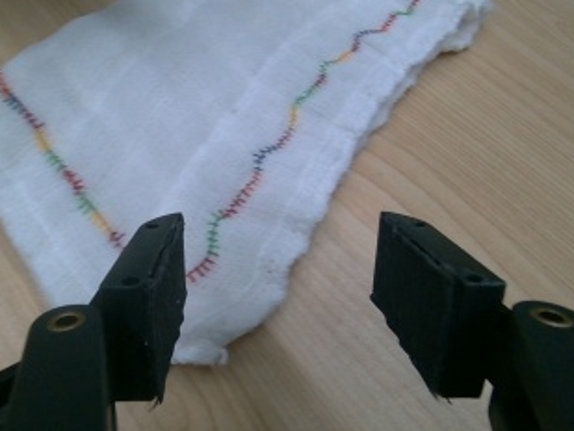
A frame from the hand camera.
How far is the cloth at (179, 130) from where the picture was taken? Tell me briefly. Looks like 6.4 in.
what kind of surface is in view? It's a light surface with a wood-grain look.
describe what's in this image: Two black gripper jaws are open over a light wood-grain surface, where a white cloth with wavy multicolored stitching lies mostly on the left and toward the top.
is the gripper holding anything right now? No, the jaws are open with nothing gripped between them.
